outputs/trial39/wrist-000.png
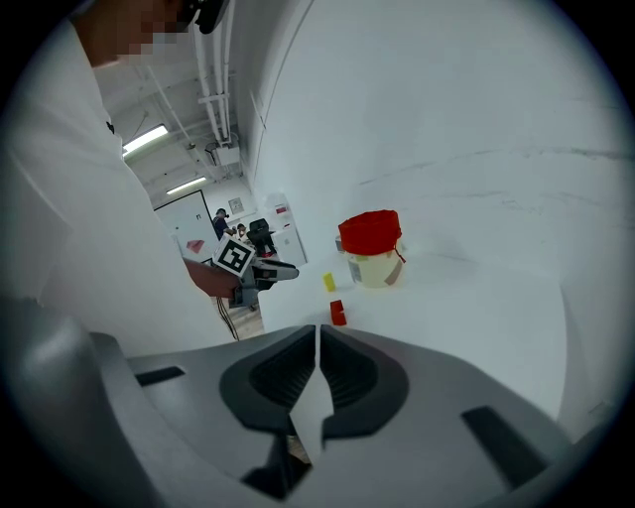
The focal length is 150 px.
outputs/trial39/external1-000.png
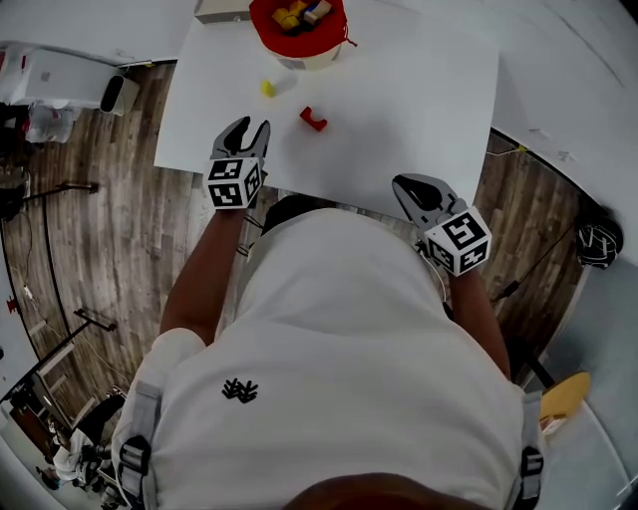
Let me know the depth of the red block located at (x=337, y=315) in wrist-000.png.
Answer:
It's about 0.333 metres away.
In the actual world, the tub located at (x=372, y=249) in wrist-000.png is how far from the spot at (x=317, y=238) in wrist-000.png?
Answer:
Close to 1.012 metres.
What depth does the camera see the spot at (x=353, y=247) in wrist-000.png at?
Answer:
About 0.403 metres.
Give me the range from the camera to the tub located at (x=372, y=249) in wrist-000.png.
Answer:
Its depth is about 0.372 metres.
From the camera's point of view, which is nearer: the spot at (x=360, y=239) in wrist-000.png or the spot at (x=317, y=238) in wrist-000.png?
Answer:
Closer: the spot at (x=360, y=239) in wrist-000.png
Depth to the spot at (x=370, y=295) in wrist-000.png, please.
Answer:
The depth is 0.397 metres.
